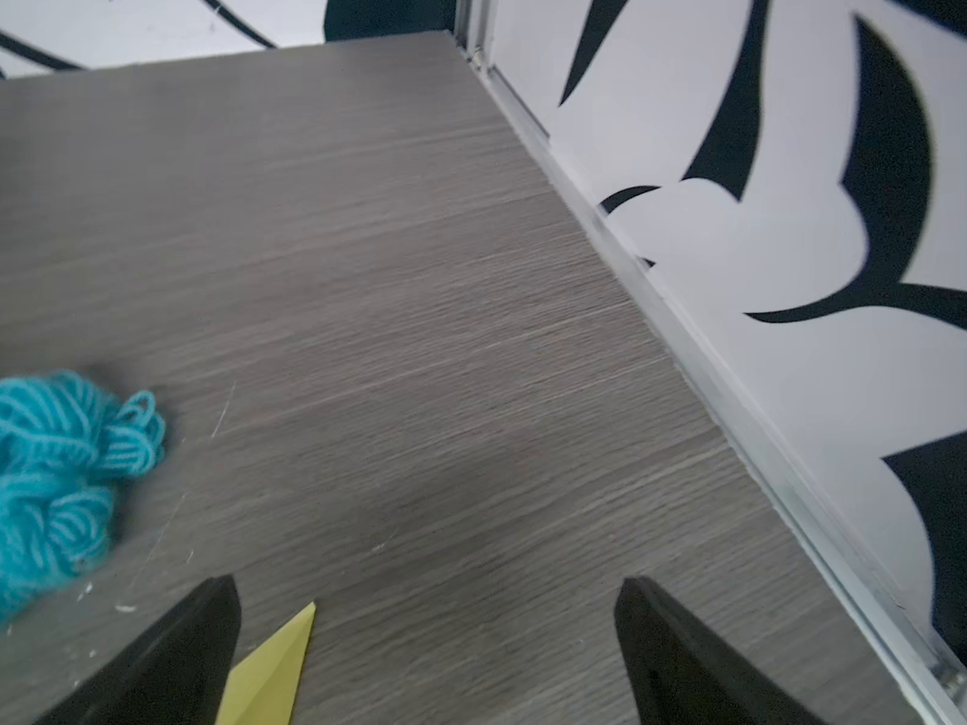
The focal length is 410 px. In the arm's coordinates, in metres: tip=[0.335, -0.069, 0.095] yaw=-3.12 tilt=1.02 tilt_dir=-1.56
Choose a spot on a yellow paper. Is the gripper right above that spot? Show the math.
Yellow paper: pixel (265, 678)
Spot straight below the gripper: (437, 615)
Error right in the picture ≈ -0.065 m
Error up in the picture ≈ -0.021 m
Picture right, in the arm's axes = (cos(yaw), sin(yaw)) = (cos(-3.12), sin(-3.12)) = (-1.000, -0.022)
Picture up, in the arm's axes = (-sin(yaw), cos(yaw)) = (0.022, -1.000)
Move = error right × picture right + error up × picture up = -0.065 × (-1.000, -0.022) + (-0.021) × (0.022, -1.000) = (0.065, 0.022) m
New position = tip + move = (0.335, -0.069) + (0.065, 0.022) = (0.400, -0.047) m
Length of the move = √(0.065² + 0.022²) = 0.069 m
Lined up (within 0.02 m)? 0.069 ≥ 0.02, so no
